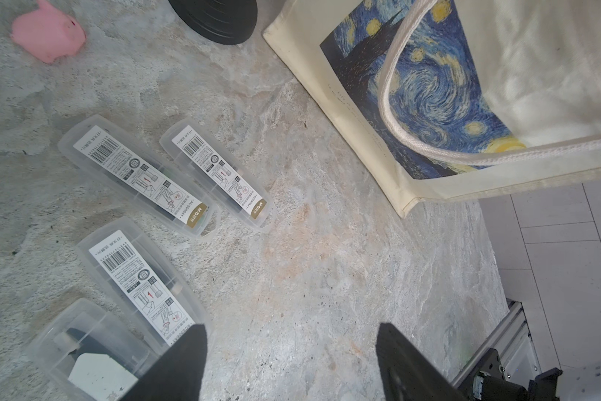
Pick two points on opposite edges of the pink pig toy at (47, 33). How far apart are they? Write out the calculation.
Actual span ≈ 3.9 cm
Opposite edges: (32, 54), (63, 12)
Span in pixels = √((63 − 32)² + (54 − 12)²) = 52 px
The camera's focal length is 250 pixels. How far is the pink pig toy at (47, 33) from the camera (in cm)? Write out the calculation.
Distance = focal length × actual span ÷ span in pixels = 250 × 3.9 ÷ 52 = 18.8 cm
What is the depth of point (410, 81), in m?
0.26
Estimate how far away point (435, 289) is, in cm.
44.2
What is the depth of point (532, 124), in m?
0.21
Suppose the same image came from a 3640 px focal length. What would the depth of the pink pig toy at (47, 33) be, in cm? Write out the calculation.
Distance = focal length × actual span ÷ span in pixels = 3640 × 3.9 ÷ 52 = 273.0 cm
